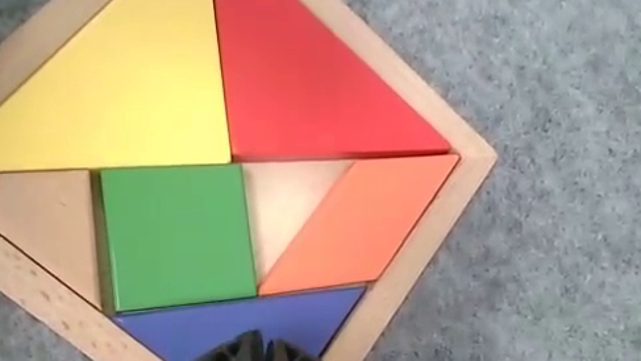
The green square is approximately 4 cm in width.
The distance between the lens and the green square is 15 cm.
